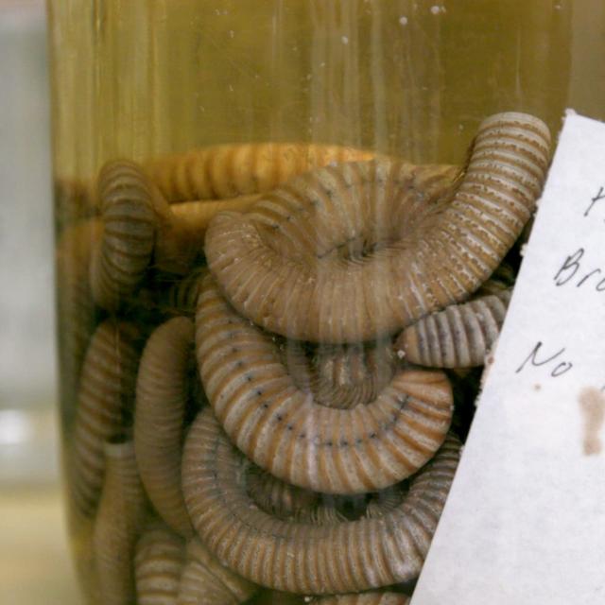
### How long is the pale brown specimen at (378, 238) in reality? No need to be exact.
65 millimetres

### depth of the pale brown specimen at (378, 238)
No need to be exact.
315 millimetres

